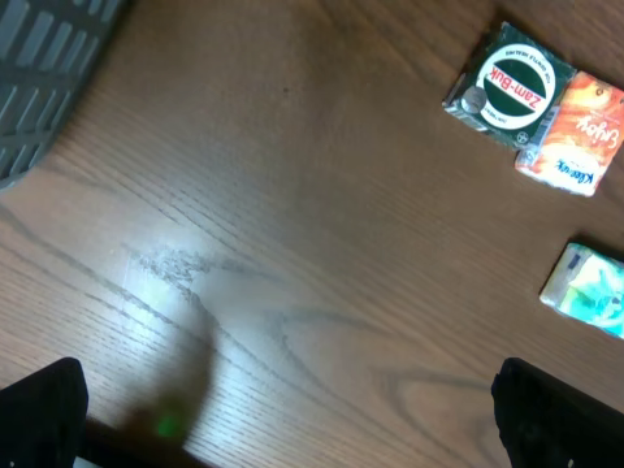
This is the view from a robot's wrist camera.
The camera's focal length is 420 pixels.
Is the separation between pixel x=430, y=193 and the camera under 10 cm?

no

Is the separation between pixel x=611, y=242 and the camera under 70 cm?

yes

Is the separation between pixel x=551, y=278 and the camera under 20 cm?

no

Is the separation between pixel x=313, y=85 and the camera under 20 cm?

no

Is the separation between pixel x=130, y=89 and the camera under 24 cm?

no

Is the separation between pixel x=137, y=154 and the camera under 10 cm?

no

